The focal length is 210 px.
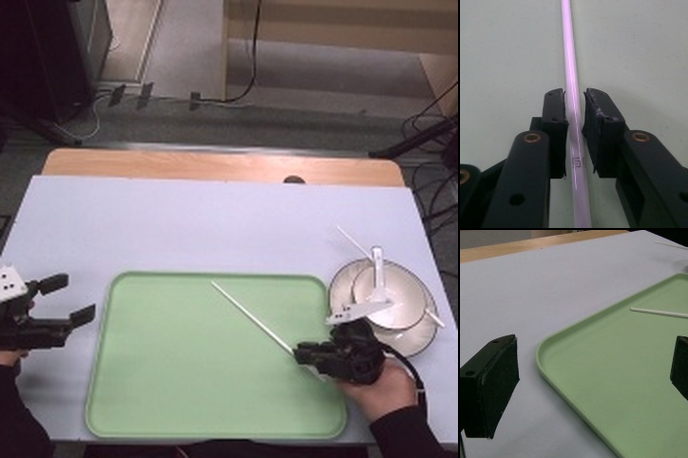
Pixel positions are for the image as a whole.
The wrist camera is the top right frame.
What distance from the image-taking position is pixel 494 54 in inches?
5.66

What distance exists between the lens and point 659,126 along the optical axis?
10.0 cm

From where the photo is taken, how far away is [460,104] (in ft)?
0.458

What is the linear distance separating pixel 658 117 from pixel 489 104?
100 mm

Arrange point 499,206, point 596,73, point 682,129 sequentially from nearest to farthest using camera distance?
1. point 499,206
2. point 682,129
3. point 596,73

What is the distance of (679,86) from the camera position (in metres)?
0.103

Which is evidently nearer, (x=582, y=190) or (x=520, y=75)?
(x=582, y=190)

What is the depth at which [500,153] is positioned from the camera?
12.0 centimetres

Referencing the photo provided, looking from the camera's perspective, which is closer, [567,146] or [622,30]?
[567,146]

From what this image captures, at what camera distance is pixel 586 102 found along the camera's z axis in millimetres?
95

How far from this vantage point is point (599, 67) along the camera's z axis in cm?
11.8

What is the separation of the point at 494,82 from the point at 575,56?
0.057 metres

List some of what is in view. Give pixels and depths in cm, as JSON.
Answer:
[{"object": "white chopstick", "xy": [574, 118], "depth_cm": 10.1}]

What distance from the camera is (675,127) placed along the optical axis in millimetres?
98

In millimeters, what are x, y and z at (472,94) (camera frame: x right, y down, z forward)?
(-70, -13, 139)

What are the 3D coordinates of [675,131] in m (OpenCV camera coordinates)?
(0.046, 0.008, 0.097)

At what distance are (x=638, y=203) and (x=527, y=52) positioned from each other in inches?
4.35

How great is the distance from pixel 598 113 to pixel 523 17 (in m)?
0.106
